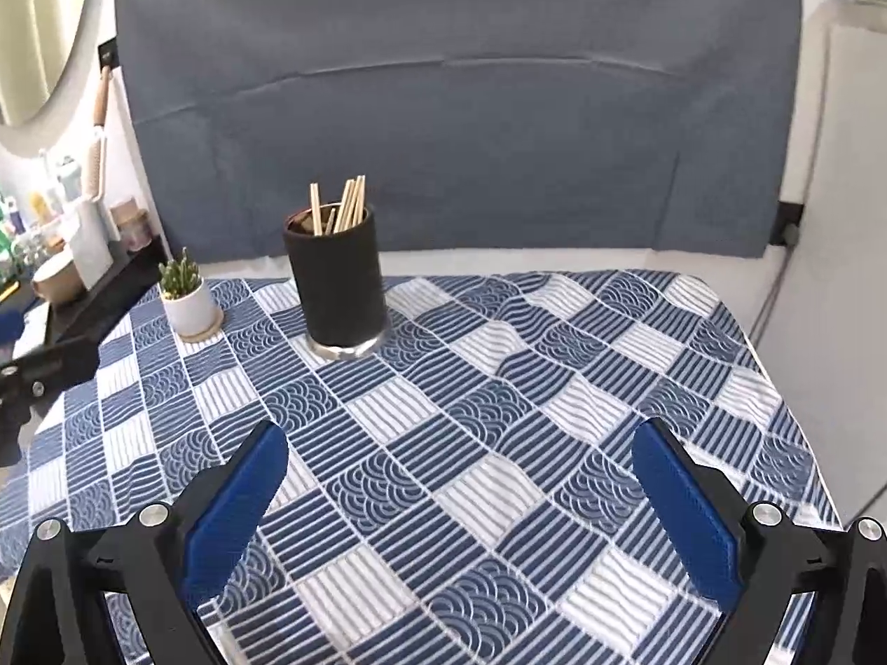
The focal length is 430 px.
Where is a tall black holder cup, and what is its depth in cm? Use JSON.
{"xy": [336, 269], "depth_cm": 45.5}
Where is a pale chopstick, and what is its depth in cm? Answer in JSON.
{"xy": [313, 190], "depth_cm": 49.9}
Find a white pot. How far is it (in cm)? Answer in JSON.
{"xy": [193, 316], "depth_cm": 52.6}
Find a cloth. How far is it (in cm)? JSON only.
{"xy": [461, 566], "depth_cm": 29.9}
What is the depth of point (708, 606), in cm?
23.7
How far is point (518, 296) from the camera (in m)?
0.59
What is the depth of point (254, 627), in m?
0.24
